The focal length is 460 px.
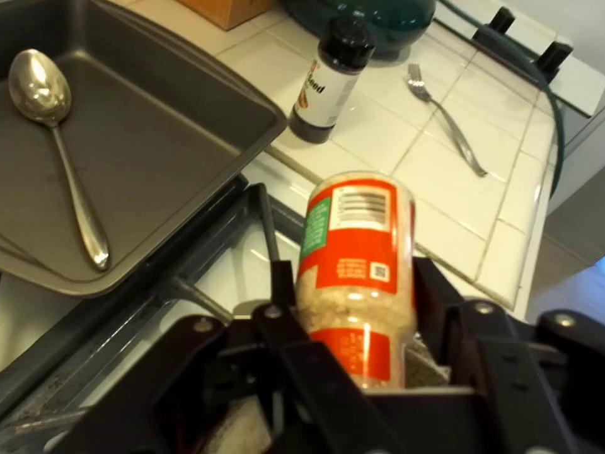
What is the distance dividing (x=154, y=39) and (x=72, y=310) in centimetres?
22.2

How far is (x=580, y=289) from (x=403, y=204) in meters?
2.044

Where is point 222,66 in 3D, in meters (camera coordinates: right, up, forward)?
(-0.064, 0.129, 0.369)

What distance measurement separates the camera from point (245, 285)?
0.372 metres

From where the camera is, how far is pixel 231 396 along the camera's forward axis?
11.8 cm

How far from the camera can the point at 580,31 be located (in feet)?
2.893

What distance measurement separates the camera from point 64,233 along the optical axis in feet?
0.921

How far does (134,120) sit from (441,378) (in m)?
0.291

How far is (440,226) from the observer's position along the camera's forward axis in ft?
1.462

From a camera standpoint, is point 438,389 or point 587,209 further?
point 587,209

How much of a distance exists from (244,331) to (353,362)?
0.032m

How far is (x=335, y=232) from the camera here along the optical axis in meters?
0.154

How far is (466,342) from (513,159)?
1.670ft

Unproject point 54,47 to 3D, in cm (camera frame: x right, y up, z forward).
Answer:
(-20.6, 14.9, 37.1)

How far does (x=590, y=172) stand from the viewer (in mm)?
1012

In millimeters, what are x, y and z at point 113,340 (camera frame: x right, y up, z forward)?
(-116, -69, 275)

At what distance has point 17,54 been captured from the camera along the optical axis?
1.132 ft

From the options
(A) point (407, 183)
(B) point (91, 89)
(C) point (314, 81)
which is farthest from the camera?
(A) point (407, 183)

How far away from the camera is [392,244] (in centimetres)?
15.1

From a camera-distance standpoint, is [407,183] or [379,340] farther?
[407,183]

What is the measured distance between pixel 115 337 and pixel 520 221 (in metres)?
0.409

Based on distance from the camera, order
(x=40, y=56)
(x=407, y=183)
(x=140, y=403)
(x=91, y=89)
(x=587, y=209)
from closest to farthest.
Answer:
(x=140, y=403), (x=40, y=56), (x=91, y=89), (x=407, y=183), (x=587, y=209)
